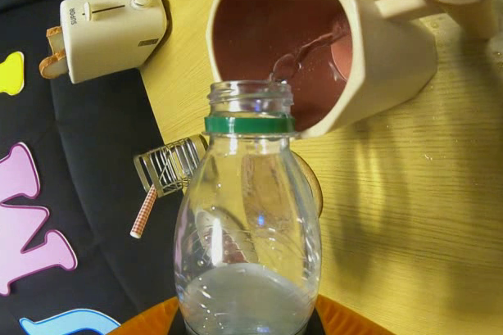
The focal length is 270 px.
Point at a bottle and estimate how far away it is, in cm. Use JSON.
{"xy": [247, 246], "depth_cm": 8.9}
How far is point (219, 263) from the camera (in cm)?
9.0
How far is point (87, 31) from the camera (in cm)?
25.0
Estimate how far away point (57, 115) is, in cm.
52.0
